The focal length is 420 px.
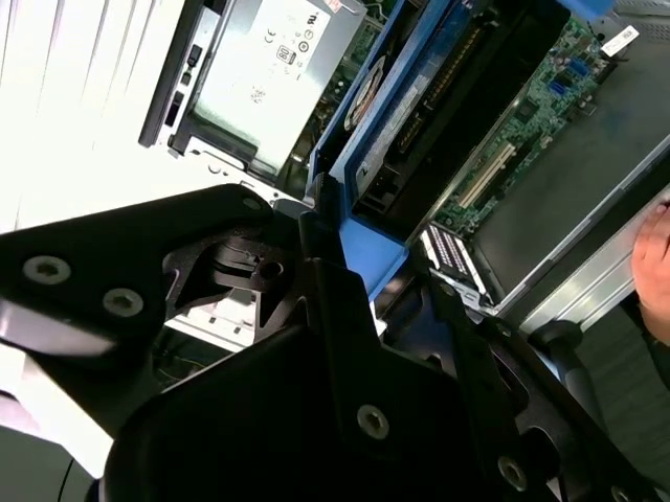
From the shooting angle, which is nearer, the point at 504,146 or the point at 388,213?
the point at 388,213

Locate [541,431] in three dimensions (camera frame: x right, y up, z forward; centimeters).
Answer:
(5.1, -4.5, 10.1)

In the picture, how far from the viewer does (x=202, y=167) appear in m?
0.308

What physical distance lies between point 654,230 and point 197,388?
0.603m

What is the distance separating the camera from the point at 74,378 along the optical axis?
6.4cm

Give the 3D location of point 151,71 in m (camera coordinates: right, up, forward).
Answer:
(-0.122, 0.118, 0.274)

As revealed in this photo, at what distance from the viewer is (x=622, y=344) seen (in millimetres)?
1670

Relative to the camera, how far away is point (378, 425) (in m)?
0.067

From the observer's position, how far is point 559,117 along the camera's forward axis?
1.436 ft

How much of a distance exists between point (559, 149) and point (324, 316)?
446 millimetres

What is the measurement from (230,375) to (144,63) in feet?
0.888

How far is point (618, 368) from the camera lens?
1742mm

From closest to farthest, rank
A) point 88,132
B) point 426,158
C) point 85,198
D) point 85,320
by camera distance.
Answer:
point 85,320
point 426,158
point 88,132
point 85,198

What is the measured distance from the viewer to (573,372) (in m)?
0.572

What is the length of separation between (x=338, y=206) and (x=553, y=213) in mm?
322

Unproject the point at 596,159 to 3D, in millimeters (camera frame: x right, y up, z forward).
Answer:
(237, 81, 370)

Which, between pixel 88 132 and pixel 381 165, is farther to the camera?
pixel 88 132

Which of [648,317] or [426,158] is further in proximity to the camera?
[648,317]

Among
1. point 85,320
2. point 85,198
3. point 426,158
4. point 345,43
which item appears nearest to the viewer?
point 85,320

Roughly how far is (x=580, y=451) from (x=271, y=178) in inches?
10.87

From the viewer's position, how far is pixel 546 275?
0.358 metres

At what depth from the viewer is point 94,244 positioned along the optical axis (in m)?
0.075

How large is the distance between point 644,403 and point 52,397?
2397 mm
